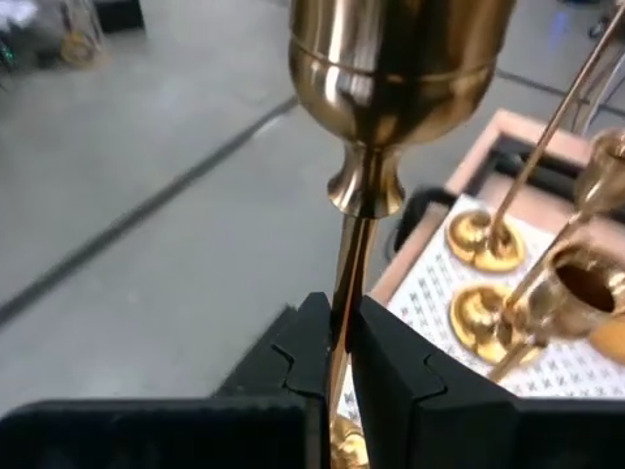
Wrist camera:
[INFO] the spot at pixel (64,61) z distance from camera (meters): 2.46
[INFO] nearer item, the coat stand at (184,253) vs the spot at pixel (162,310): Not in view
